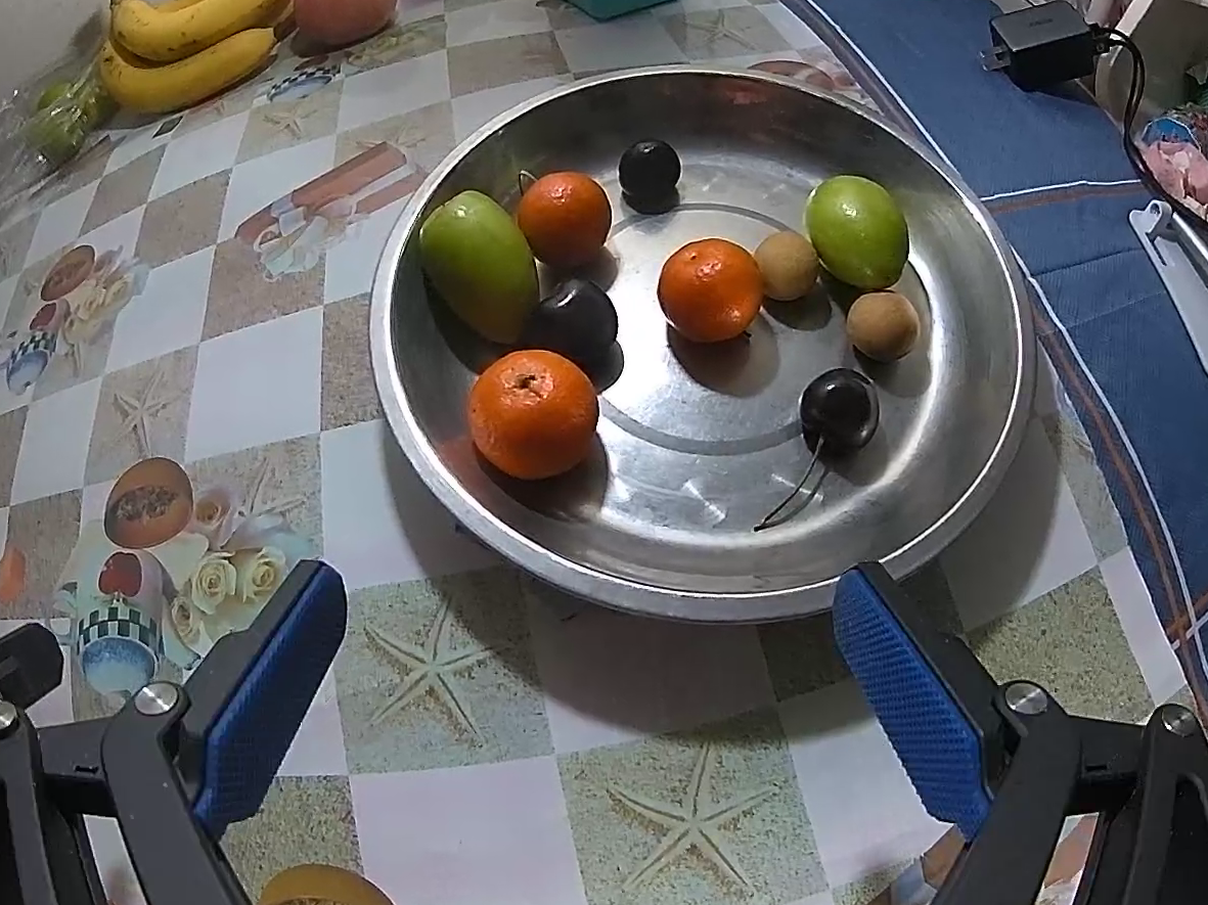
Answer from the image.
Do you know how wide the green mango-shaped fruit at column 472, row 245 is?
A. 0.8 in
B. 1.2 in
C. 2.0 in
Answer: C
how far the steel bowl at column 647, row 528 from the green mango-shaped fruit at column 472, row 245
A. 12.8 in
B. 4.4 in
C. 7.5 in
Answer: B
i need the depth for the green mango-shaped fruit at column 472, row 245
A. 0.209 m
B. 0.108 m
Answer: A
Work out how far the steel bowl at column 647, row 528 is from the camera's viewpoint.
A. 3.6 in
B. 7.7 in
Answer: B
